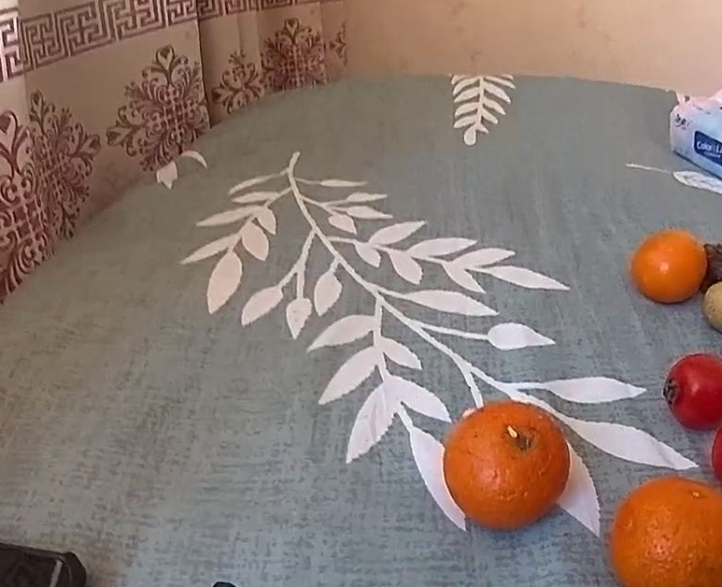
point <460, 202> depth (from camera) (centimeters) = 36.1
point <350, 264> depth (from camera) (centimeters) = 31.0
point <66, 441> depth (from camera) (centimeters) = 20.6
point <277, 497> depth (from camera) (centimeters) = 18.2
